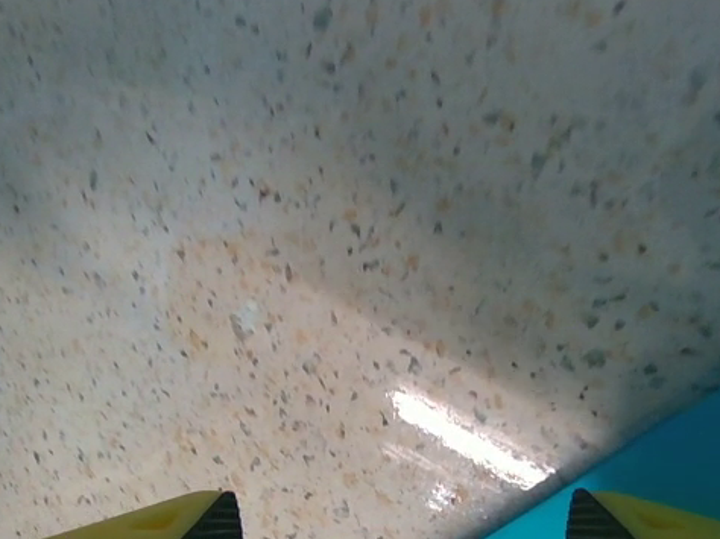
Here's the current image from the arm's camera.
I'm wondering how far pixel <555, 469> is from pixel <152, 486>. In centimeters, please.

12.2 centimeters

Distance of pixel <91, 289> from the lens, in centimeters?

17.9 centimeters

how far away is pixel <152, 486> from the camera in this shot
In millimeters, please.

177 millimeters

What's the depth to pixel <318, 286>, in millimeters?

134 millimeters

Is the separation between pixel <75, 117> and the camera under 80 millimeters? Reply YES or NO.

NO

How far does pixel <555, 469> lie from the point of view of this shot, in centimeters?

10.9 centimeters

